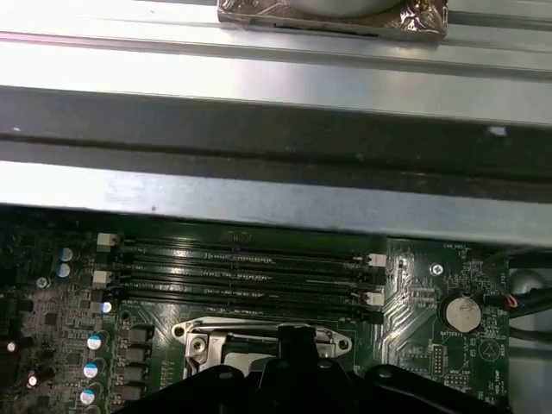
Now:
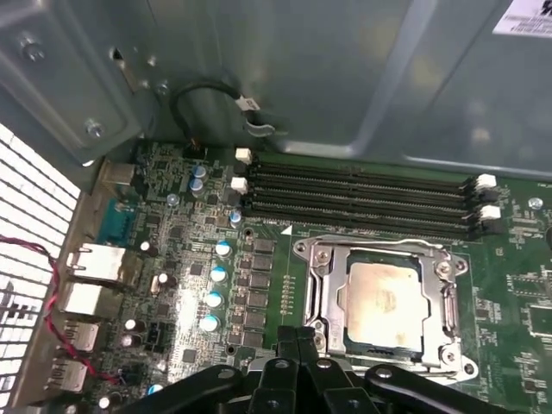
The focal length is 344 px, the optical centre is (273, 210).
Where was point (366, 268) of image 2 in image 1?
[240, 358]
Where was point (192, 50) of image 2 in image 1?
out of view
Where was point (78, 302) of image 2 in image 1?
out of view
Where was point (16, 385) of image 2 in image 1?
out of view
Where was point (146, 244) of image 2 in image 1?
[12, 345]
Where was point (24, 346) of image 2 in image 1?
out of view
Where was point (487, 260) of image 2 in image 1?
[374, 336]
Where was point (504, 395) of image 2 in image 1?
out of view
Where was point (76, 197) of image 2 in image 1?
out of view
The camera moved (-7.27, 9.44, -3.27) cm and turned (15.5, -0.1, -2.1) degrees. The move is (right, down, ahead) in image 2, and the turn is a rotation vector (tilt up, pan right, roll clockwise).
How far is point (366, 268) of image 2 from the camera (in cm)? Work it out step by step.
Match in image 1: (240, 358)
Lens distortion: small
Corrected for the turn = (240, 358) rotated by (-15.5, 0.1, 2.1) degrees = (227, 485)
Parallax in y = 485 - 268 = 217 px
Pixels from centre = 485 - 210 = 275 px
Depth = (focal length × move down - pixels from centre × move ahead) / parallax = (344 × 9.44 - 275 × (-3.27)) / 217 = (3247.36 - (-899.25)) / 217 = 4146.61 / 217 = 19.1 cm
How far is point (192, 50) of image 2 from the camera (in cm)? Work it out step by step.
Match in image 1: out of view, so can't triangulate
Estimated depth ≈ 15.7 cm
